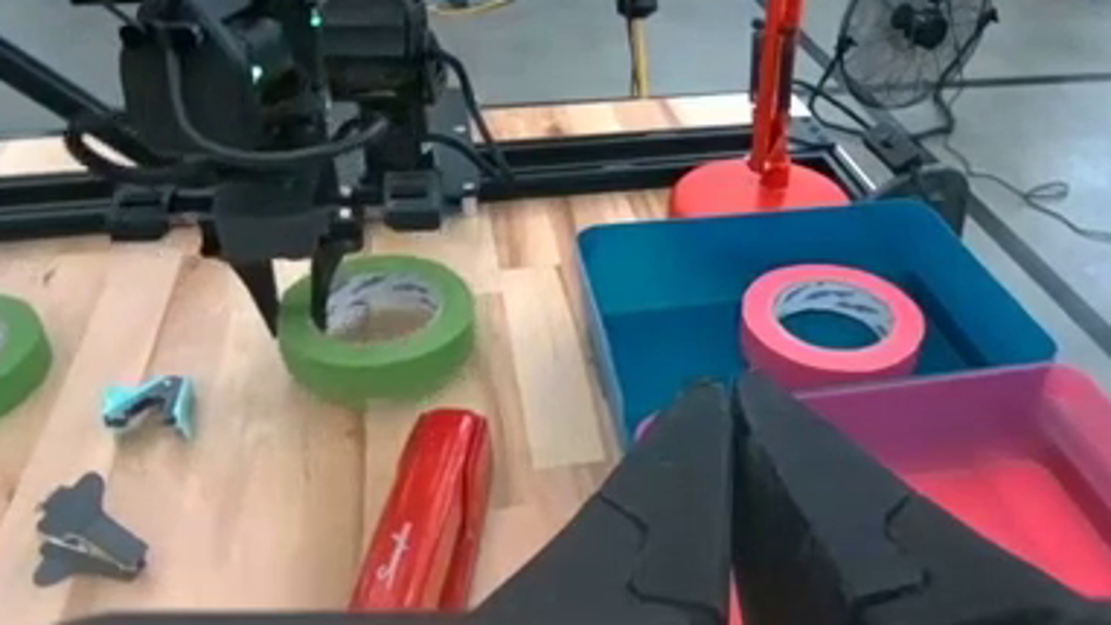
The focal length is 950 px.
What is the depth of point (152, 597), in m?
0.451
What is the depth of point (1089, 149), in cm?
277.2
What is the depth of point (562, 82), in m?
3.080
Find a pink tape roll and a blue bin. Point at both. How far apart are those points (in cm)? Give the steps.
Pink tape roll: pixel (801, 289), depth: about 64.7 cm
Blue bin: pixel (670, 271), depth: about 65.2 cm
Gap across the image: about 9.0 cm
Depth gap = 65.2 - 64.7 = 0.5 cm
Distance = sqrt(gap across the image^2 + depth gap^2) = sqrt(9.0^2 + 0.5^2) = 9.0 cm
